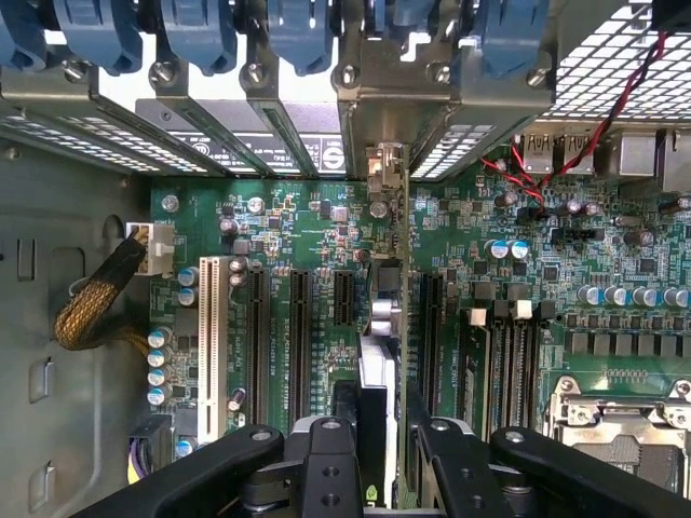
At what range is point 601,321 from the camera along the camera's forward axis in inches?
7.96

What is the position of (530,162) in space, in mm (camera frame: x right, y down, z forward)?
(80, -44, 185)

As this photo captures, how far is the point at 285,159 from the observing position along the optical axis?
0.163 meters

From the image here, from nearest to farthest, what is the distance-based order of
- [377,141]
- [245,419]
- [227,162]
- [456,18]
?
1. [456,18]
2. [377,141]
3. [227,162]
4. [245,419]

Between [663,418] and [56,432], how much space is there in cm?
26.2

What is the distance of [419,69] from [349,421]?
0.320 feet

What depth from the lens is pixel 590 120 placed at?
0.163 meters

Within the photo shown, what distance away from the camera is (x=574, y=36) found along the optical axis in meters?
0.100

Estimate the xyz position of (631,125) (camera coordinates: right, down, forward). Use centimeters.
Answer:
(11.2, -5.4, 16.6)

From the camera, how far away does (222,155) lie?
15.9 centimetres

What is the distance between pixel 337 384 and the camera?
0.158m

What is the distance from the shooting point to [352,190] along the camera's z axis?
0.201m

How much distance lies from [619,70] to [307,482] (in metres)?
0.135

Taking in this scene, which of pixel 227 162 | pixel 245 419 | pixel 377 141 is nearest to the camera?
pixel 377 141

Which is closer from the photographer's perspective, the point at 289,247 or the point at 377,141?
the point at 377,141

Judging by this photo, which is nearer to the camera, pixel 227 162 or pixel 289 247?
pixel 227 162

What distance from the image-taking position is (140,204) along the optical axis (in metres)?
0.205

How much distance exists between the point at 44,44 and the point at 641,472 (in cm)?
27.7

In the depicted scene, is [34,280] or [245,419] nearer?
[34,280]

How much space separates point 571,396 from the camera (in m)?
0.202

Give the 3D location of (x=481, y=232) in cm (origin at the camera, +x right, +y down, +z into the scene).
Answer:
(6.4, -1.5, 20.1)

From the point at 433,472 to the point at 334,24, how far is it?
99 millimetres

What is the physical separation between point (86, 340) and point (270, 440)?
0.282ft
